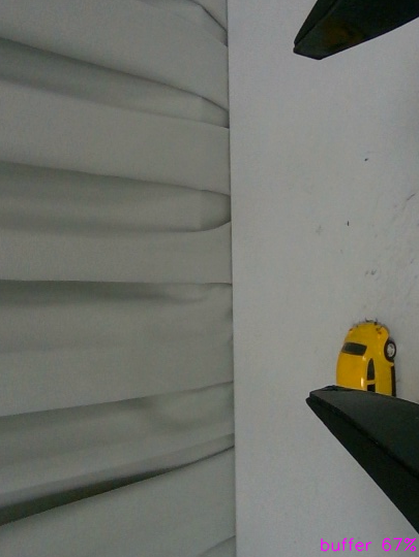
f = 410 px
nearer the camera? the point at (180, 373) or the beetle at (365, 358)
the beetle at (365, 358)
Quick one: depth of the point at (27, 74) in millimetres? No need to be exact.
442mm
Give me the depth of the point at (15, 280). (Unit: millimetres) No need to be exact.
436mm
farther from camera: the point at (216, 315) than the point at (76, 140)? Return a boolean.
true
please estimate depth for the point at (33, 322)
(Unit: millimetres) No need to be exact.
433mm
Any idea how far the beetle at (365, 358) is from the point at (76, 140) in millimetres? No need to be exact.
367mm
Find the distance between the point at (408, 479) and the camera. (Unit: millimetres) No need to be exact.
66mm
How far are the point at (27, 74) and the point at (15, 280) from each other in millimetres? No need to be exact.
223mm
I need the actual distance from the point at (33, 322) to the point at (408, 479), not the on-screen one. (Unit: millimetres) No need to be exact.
426mm
